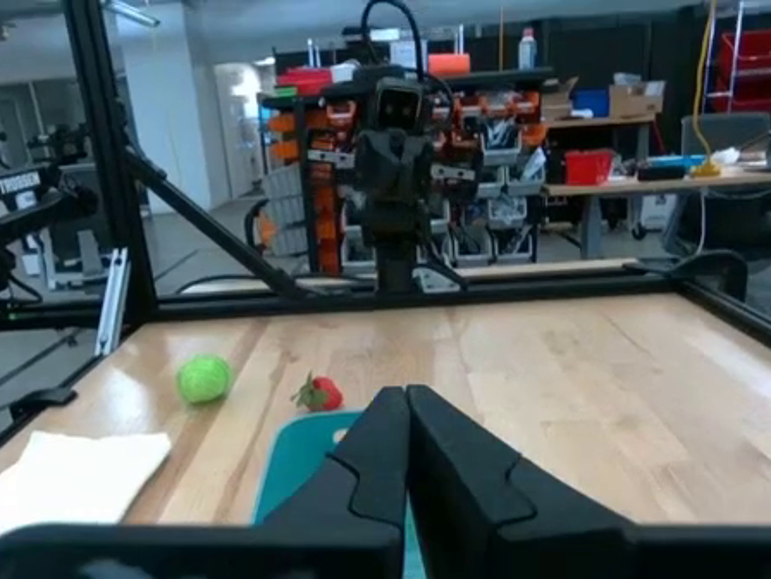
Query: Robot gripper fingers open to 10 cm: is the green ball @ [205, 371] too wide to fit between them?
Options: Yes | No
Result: No
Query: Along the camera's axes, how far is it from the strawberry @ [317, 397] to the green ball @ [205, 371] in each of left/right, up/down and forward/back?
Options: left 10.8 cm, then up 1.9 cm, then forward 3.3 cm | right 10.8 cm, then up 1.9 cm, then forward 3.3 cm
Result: left 10.8 cm, then up 1.9 cm, then forward 3.3 cm
